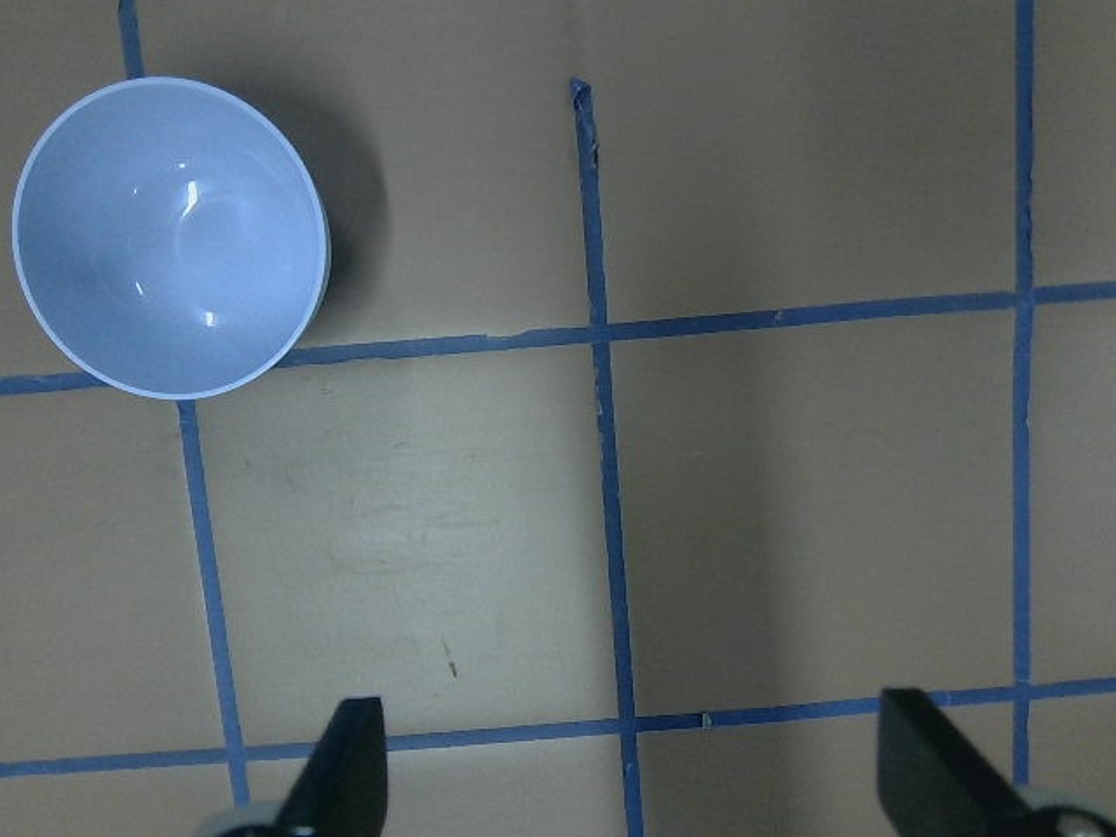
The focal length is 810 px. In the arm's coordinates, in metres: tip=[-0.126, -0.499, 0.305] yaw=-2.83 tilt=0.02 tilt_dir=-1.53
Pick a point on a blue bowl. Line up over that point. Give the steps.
Blue bowl: pixel (175, 241)
Spot straight below the gripper: (585, 468)
Offset right in the image ≈ -0.223 m
Offset up in the image ≈ 0.133 m
Image right, in the arm's axes = (cos(yaw), sin(yaw)) = (cos(-2.83), sin(-2.83)) = (-0.952, -0.307)
Image up, in the arm's axes = (-sin(yaw), cos(yaw)) = (0.307, -0.952)
Move = offset right * image right + offset up * image up = -0.223 * (-0.952, -0.307) + 0.133 * (0.307, -0.952) = (0.253, -0.058) m
Goal = tip + move = (-0.126, -0.499) + (0.253, -0.058) = (0.127, -0.557) m
Distance to move = sqrt(0.253^2 + (-0.058)^2) = 0.260 m
Lined up before moving (within 0.02 m)? 0.260 >= 0.02, so no
